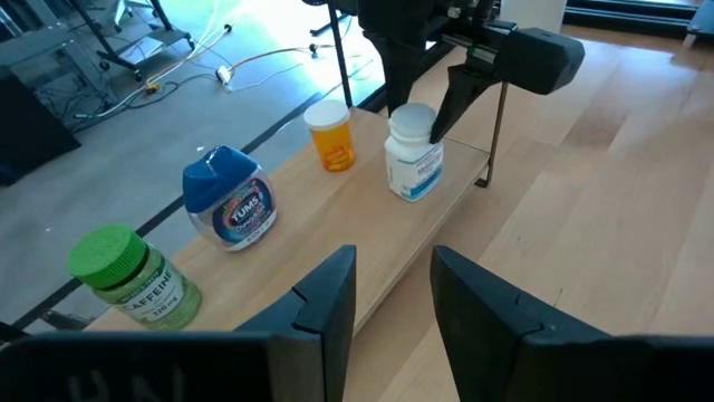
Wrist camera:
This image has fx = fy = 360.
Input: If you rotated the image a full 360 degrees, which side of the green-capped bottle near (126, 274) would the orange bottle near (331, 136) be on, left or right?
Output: Right
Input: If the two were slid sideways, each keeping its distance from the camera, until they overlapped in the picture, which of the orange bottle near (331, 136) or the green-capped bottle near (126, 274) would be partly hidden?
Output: The orange bottle
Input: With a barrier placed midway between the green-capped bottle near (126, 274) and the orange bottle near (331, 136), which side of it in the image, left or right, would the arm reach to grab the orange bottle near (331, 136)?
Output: Right
